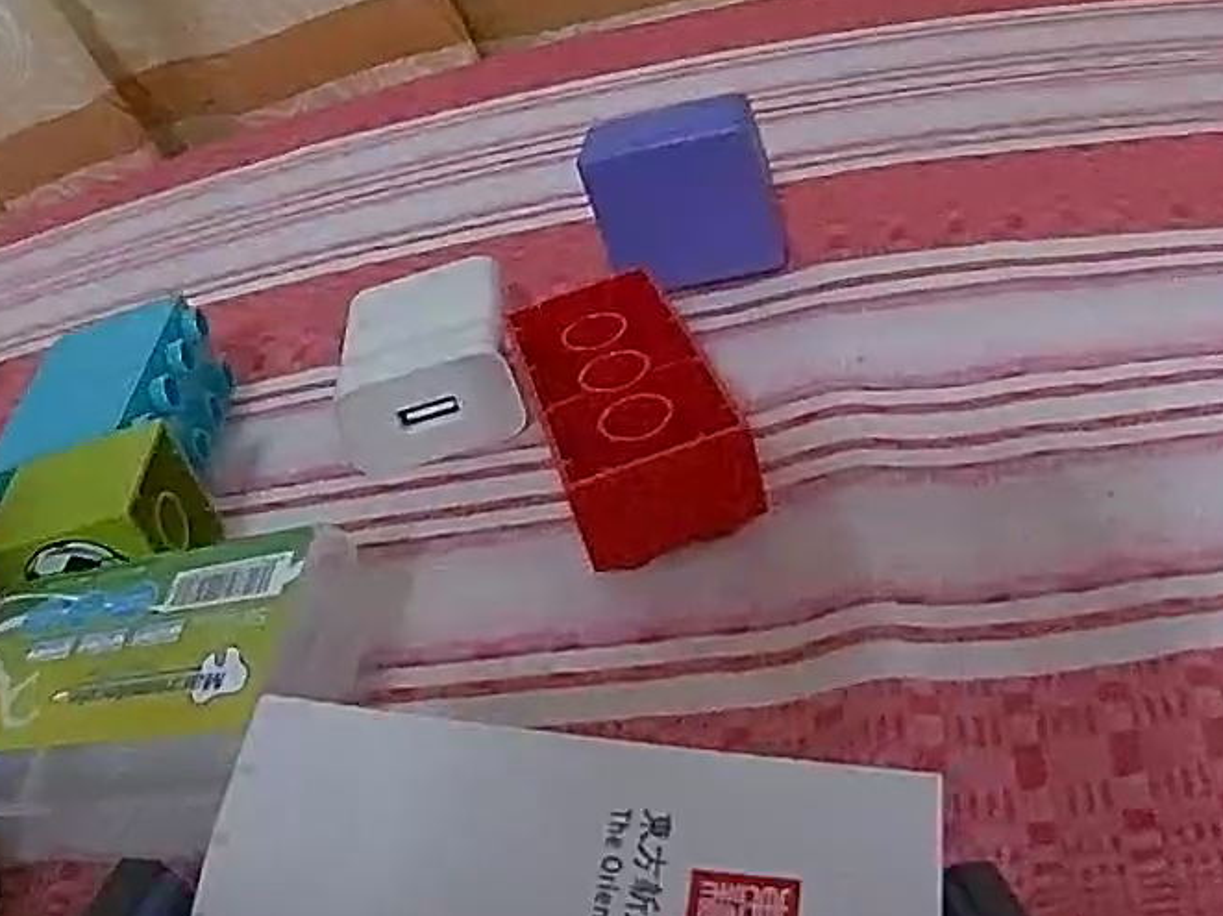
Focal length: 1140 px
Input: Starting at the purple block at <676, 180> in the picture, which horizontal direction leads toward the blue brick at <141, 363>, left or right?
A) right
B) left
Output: B
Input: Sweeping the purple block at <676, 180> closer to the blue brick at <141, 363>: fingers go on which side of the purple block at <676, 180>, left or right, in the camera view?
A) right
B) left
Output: A
